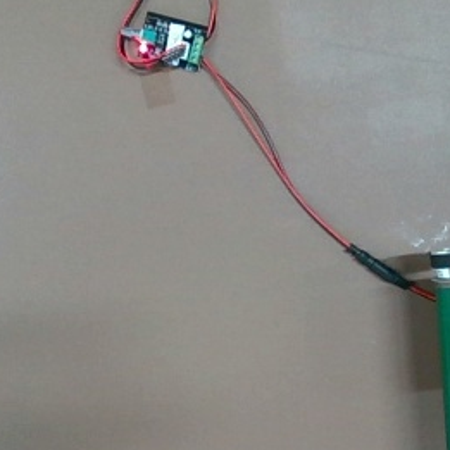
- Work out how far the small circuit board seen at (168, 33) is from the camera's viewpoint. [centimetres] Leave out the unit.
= 51.7
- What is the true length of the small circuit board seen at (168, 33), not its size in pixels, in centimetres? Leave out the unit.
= 4.9
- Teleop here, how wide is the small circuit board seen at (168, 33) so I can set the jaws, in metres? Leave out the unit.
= 0.034
